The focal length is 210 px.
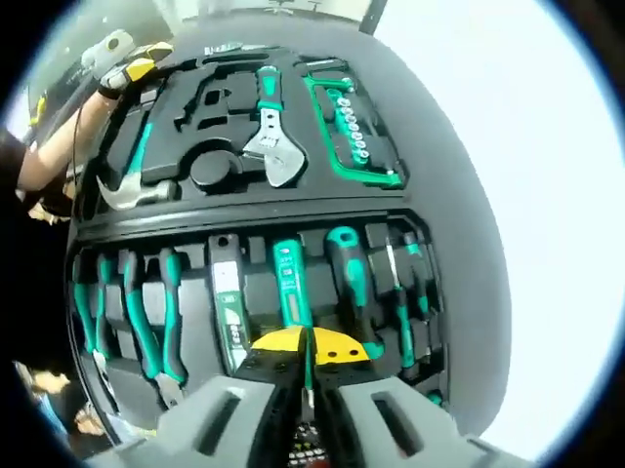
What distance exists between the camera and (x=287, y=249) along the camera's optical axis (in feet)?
0.484

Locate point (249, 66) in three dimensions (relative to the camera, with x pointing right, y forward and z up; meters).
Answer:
(-0.086, 0.216, 0.239)

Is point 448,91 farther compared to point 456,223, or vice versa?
point 448,91

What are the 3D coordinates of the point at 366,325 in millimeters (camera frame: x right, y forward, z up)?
(41, 136, -67)

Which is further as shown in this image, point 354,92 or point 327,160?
point 354,92

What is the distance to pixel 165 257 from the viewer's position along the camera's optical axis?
5.02 inches

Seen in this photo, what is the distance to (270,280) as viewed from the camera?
138mm

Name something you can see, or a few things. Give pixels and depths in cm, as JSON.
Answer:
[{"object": "open black moulded toolbox", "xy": [459, 292], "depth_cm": 17.7}, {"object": "slim green pen-shaped voltage tester", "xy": [289, 292], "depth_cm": 13.7}]

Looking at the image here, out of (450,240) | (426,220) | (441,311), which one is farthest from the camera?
(450,240)

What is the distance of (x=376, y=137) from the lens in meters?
0.205

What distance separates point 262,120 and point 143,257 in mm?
169

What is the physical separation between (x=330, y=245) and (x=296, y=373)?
0.349 feet

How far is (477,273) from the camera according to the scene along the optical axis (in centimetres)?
19.8

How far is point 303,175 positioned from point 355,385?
5.95 inches

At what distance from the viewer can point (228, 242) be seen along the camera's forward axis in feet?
0.475

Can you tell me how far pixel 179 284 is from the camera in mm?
124

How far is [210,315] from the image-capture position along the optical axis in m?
0.122

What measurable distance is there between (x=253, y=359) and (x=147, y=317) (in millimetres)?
115
